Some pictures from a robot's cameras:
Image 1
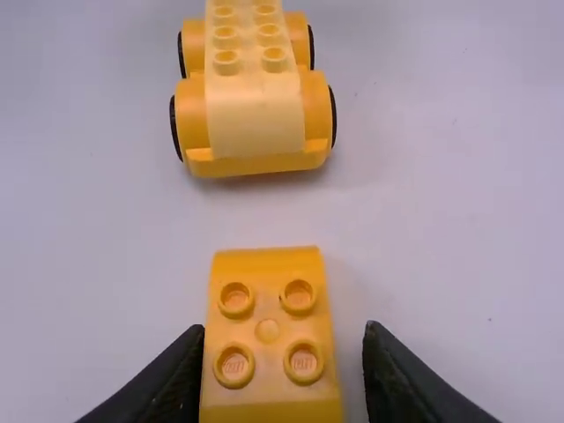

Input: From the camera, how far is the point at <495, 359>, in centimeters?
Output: 10.1cm
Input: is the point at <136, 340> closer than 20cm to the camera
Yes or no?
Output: yes
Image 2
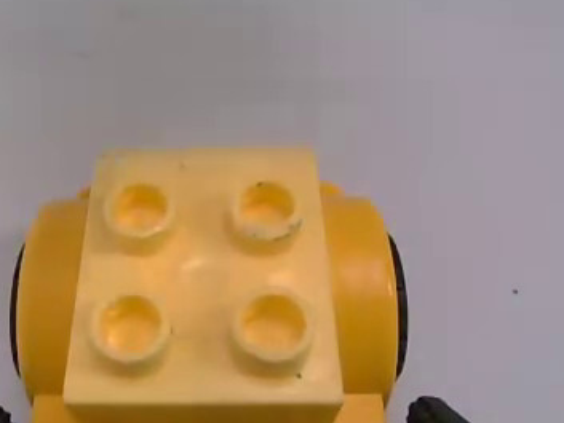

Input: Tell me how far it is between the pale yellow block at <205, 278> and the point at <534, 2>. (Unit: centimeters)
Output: 16.5cm
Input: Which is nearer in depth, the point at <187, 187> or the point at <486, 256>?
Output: the point at <187, 187>
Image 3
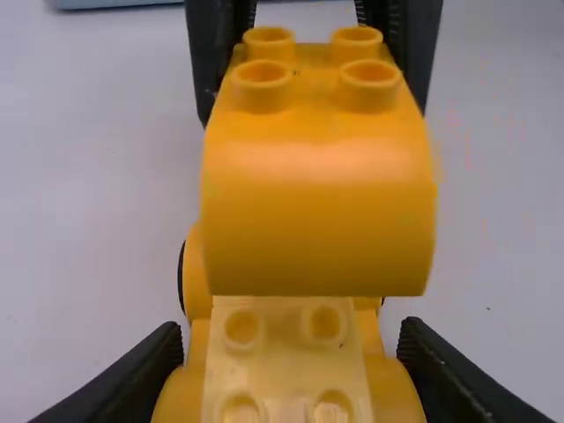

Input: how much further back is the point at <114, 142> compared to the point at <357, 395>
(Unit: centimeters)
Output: 12.8cm
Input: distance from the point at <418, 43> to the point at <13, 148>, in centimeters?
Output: 21.4cm
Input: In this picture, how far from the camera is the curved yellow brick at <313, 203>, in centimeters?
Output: 4.7cm
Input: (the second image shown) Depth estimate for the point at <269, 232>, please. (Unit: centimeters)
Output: 8.2cm
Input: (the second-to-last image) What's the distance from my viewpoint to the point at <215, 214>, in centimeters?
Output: 8.5cm
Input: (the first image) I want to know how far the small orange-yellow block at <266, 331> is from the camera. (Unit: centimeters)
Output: 8.3cm
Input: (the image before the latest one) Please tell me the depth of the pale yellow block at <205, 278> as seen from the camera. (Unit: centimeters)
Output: 8.0cm
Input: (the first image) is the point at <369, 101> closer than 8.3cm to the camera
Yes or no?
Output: no
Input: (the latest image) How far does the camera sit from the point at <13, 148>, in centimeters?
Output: 18.7cm
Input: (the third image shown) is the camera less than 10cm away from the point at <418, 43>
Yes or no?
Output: yes
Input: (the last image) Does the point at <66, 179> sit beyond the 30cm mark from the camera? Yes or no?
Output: no
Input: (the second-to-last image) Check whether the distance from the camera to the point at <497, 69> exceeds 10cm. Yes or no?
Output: yes
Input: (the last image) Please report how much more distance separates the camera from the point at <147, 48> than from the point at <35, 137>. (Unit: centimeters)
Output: 7.8cm
